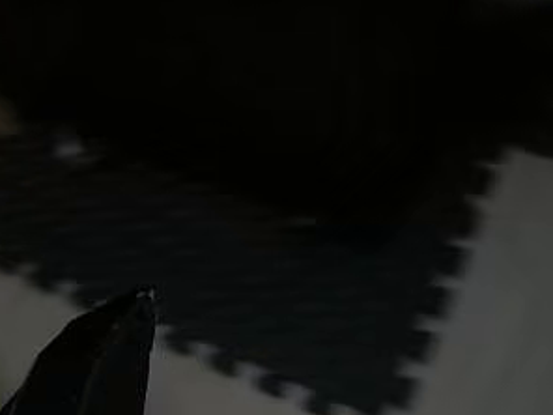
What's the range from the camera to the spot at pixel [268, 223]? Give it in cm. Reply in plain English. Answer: 90.3cm from the camera.
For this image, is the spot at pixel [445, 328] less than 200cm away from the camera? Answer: yes
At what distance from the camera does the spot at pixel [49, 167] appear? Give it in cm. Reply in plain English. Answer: The spot at pixel [49, 167] sits about 95.4cm away.
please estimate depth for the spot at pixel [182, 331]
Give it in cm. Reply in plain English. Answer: The camera is 85.0cm from the spot at pixel [182, 331].
